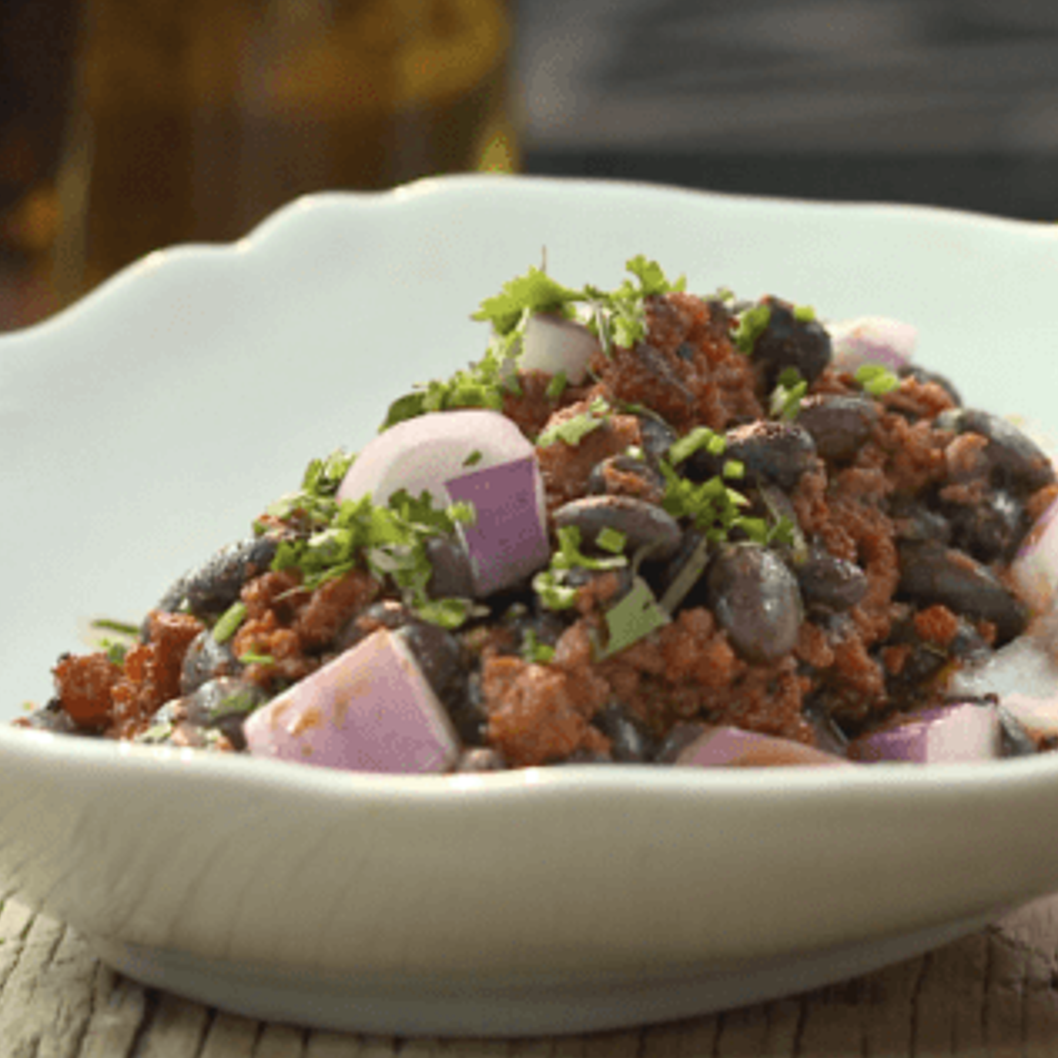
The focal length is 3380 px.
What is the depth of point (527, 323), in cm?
37.3
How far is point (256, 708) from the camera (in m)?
0.333
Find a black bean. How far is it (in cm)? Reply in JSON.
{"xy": [959, 587], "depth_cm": 37.2}
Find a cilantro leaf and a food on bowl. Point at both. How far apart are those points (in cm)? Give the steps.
Cilantro leaf: pixel (527, 299), depth ≈ 37.4 cm
Food on bowl: pixel (664, 570), depth ≈ 34.0 cm
Difference across the image ≈ 3.2 cm
Depth difference = 37.4 - 34.0 = 3.4 cm
Straight-line distance = sqrt(difference across the image^2 + depth difference^2) = sqrt(3.2^2 + 3.4^2) = 4.7 cm
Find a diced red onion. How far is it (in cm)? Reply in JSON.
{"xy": [359, 714], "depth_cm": 32.4}
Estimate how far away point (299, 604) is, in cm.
34.8
